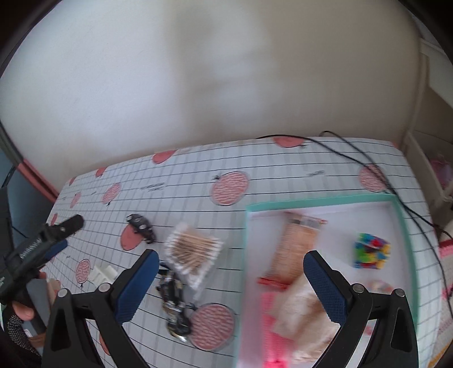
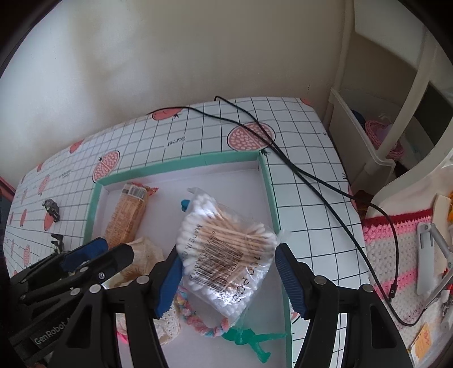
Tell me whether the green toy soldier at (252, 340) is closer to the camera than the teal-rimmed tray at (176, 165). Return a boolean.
True
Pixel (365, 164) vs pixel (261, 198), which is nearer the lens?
pixel (261, 198)
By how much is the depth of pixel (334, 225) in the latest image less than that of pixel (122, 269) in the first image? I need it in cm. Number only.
7.8
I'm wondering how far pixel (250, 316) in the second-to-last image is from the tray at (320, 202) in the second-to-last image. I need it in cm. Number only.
16.5
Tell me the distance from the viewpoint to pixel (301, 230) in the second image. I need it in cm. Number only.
17.1
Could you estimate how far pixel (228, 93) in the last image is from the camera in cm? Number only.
33.4
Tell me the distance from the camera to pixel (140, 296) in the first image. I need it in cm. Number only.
7.2
